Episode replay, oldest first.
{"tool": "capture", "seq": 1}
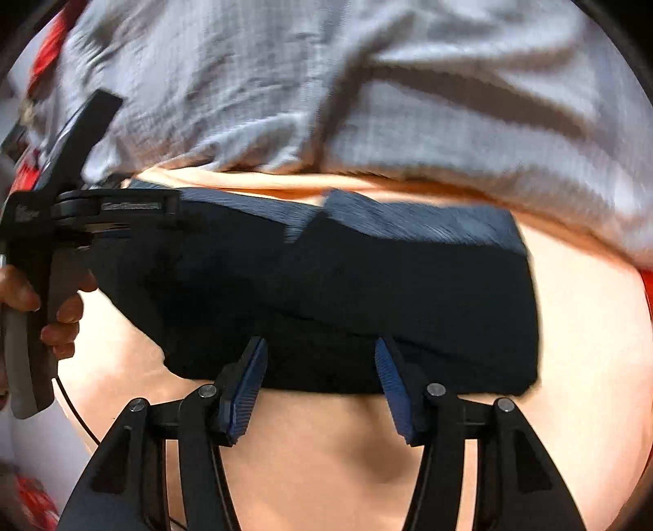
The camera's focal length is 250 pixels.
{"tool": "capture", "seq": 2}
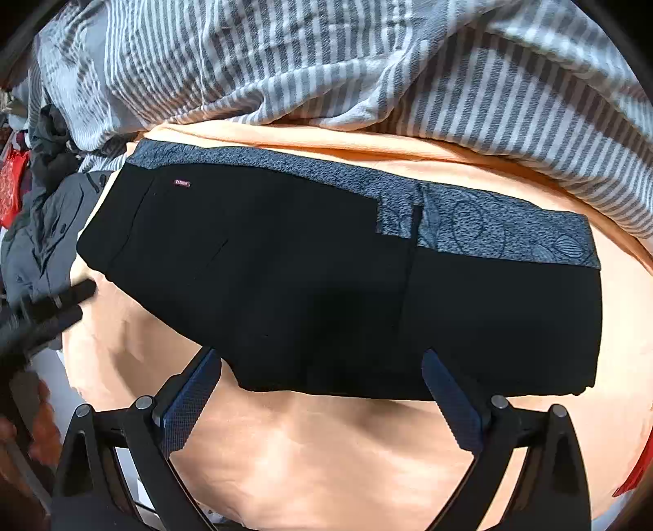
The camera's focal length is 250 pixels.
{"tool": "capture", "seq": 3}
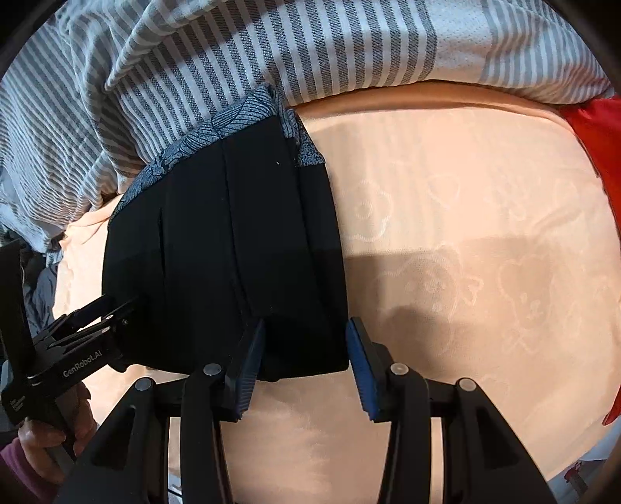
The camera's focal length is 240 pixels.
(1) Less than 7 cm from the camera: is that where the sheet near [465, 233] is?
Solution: No.
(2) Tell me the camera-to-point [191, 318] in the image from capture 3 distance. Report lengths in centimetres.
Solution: 14.6
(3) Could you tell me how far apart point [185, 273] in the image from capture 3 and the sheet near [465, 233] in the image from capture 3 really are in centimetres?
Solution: 19.7
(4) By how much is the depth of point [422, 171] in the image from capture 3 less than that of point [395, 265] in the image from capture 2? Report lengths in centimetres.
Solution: 3.4
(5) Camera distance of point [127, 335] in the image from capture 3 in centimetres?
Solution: 14.3
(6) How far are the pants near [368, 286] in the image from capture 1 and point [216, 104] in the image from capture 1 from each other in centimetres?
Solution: 28.2
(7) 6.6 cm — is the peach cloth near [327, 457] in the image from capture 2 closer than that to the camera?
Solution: No.
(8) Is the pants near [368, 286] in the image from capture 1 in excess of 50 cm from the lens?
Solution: No.
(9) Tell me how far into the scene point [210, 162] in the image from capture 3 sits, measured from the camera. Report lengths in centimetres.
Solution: 15.2
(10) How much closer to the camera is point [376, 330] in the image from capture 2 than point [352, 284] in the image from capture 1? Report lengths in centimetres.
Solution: 3.6
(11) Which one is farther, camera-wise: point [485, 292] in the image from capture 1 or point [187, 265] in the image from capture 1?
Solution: point [187, 265] in the image from capture 1
